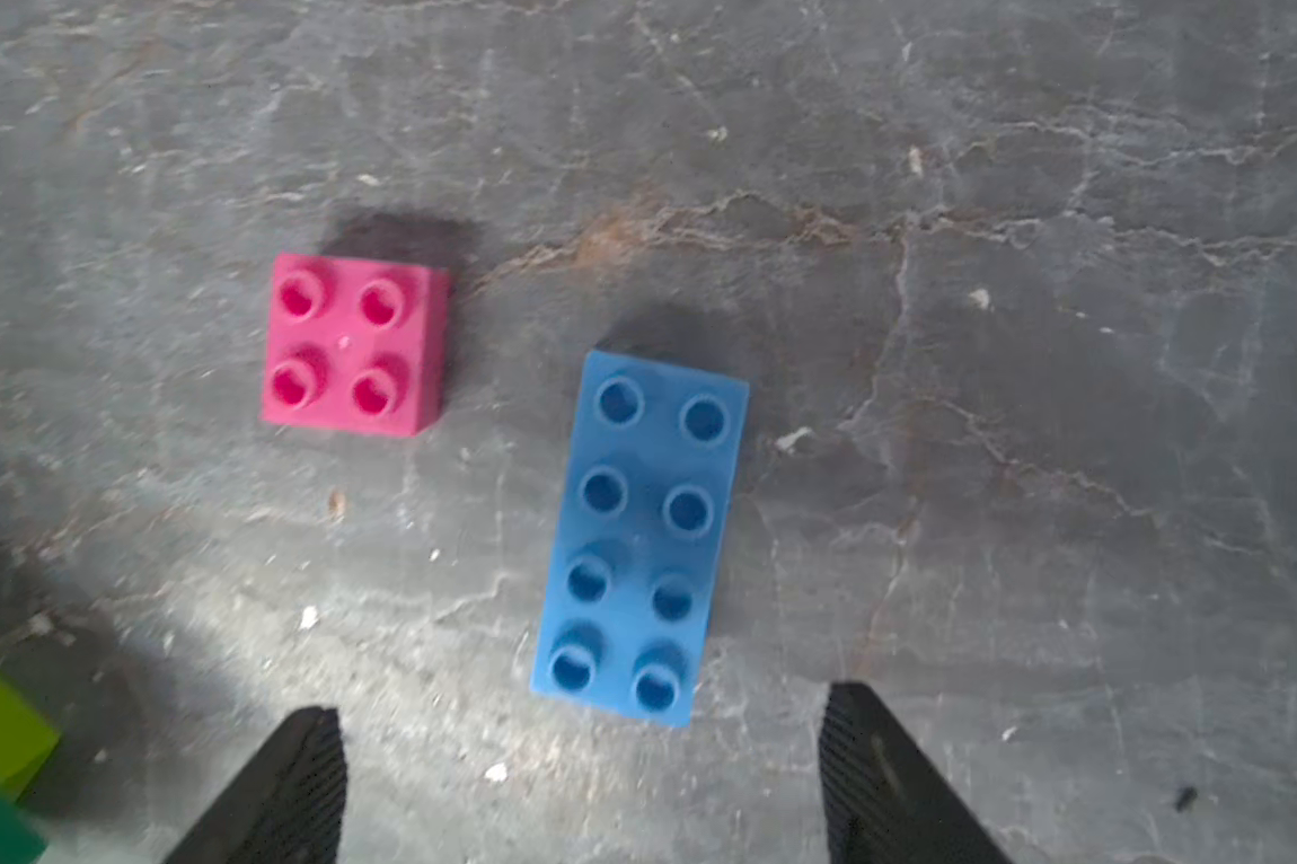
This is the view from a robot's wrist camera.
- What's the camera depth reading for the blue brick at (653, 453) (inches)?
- around 5.8 inches
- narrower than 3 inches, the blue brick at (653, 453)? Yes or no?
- yes
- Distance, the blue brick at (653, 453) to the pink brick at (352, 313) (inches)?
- around 2.5 inches
